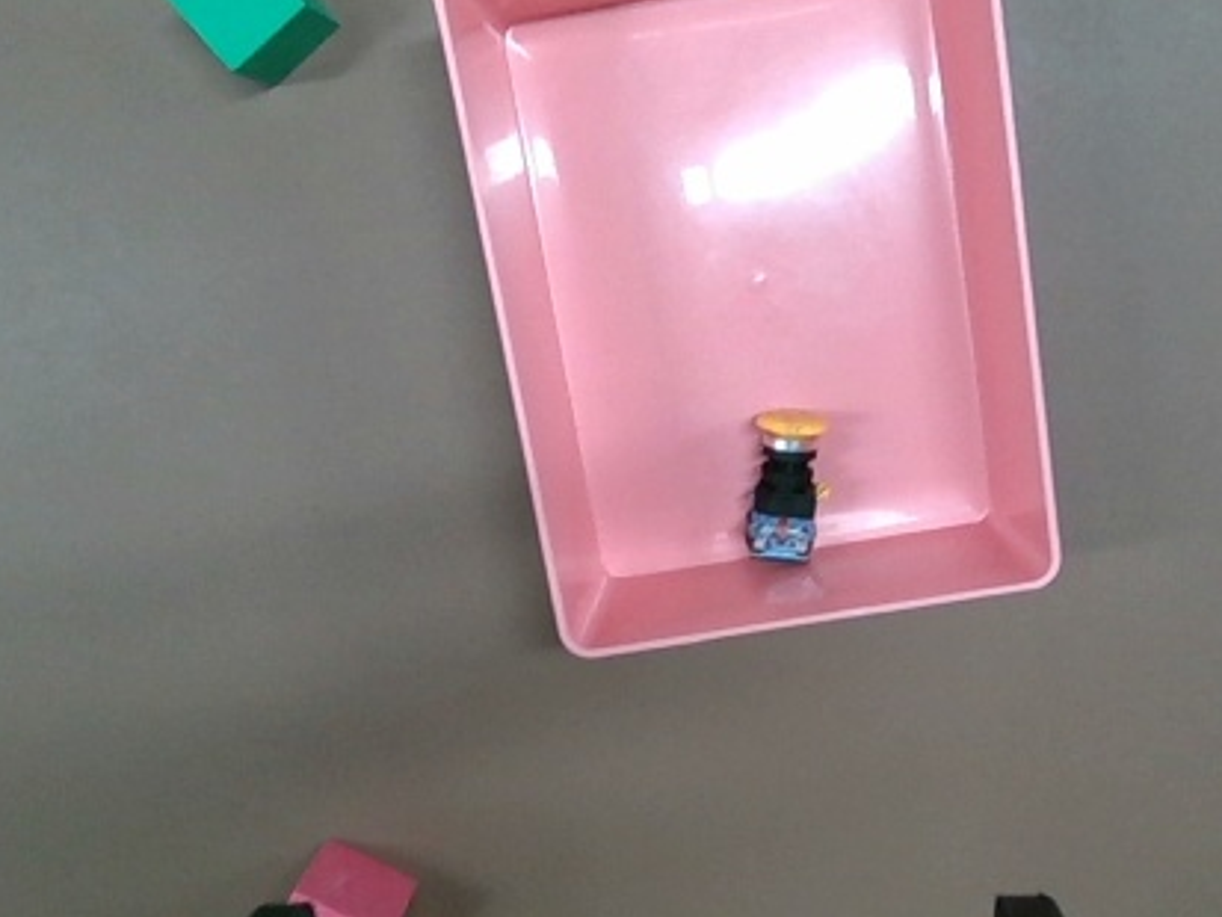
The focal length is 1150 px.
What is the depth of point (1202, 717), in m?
0.664
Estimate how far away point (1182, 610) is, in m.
0.650
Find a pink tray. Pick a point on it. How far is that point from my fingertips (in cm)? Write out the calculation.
Where the fingertips would meet: pixel (659, 915), depth ≈ 16.4 cm
Pink tray: pixel (738, 110), depth ≈ 58.9 cm
Forward = object depth - fingertip depth = 58.9 - 16.4 = 42.5 cm
Right of the fingertips ≈ 1.2 cm
Down from the fingertips ≈ -26.0 cm
Straight-line distance = √(forward² + right² + down²) = √(42.5² + 1.2² + (-26.0)²) = 49.8 cm
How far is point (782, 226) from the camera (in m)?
0.602
